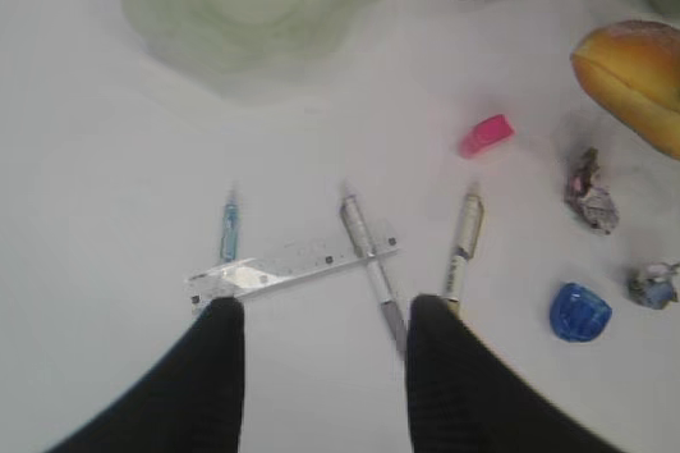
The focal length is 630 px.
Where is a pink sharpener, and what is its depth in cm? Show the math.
Location: (491, 132)
Endpoints: (459, 149), (508, 122)
Apparent span = sqrt((508 - 459)**2 + (149 - 122)**2) = 56 px
True span ~ 4.2 cm
Depth = focal length * true span / apparent span = 630 * 4.2 / 56 = 47.2 cm
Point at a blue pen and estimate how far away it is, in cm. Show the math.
Location: (230, 210)
Endpoints: (228, 263), (232, 189)
Apparent span = sqrt((232 - 228)**2 + (263 - 189)**2) = 74 px
True span ~ 5.8 cm
Depth = focal length * true span / apparent span = 630 * 5.8 / 74 = 49.4 cm
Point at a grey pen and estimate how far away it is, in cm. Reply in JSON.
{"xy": [349, 213], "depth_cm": 47.6}
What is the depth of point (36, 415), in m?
0.431
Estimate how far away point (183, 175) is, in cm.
48.2
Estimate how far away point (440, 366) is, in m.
0.093
